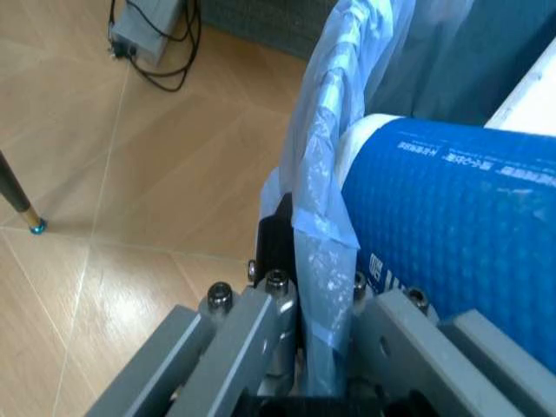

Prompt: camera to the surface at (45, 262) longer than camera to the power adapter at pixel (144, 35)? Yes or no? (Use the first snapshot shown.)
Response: No

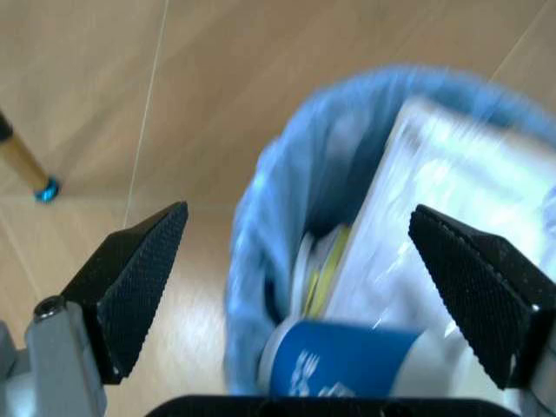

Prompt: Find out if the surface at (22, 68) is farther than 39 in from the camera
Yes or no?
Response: No

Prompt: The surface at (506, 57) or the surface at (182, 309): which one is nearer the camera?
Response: The surface at (182, 309)

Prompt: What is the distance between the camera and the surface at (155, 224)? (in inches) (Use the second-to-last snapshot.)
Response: 32.0 in

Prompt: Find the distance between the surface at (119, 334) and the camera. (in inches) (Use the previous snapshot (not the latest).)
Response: 28.5 in

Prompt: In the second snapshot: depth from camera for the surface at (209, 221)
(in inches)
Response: 17.0 in

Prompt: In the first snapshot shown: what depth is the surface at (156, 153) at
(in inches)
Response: 33.9 in

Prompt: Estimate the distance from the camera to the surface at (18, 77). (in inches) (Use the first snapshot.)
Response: 31.8 in

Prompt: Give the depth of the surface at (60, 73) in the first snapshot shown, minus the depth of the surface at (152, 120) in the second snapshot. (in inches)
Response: 14.2 in

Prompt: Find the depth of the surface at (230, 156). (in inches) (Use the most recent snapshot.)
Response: 18.2 in

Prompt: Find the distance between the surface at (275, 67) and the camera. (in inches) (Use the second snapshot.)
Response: 20.4 in

